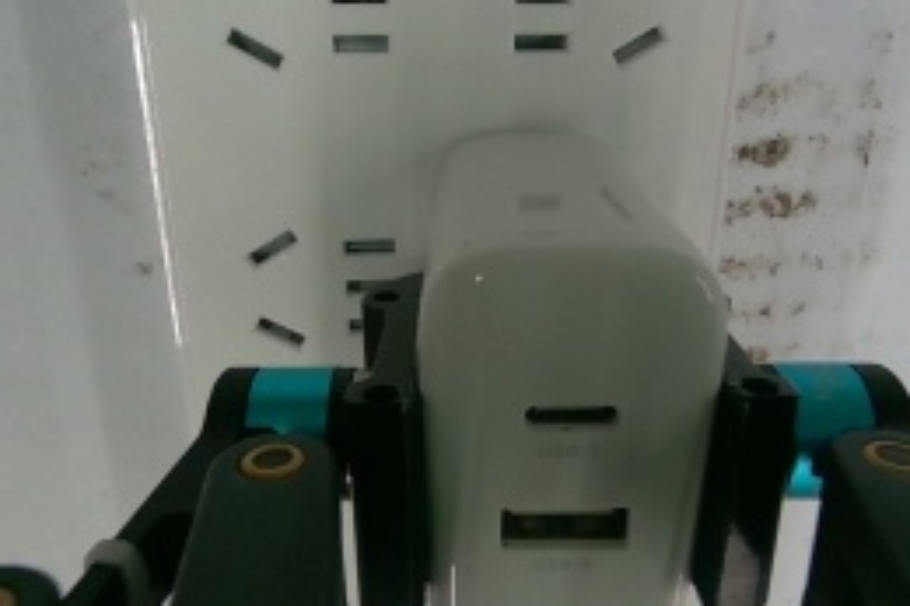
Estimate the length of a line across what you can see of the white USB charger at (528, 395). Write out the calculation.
True size ~ 2.9 cm
Opposite edges: (425, 395), (715, 395)
Size in the image = 715 - 425 = 290 px
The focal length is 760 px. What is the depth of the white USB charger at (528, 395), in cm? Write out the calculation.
Depth = focal length * true size / size in the image = 760 * 2.9 / 290 = 7.6 cm
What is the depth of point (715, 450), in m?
0.082
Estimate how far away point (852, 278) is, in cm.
15.9
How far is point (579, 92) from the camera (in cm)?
10.9
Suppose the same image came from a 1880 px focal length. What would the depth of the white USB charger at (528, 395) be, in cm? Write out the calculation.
Depth = focal length * true size / size in the image = 1880 * 2.9 / 290 = 18.8 cm
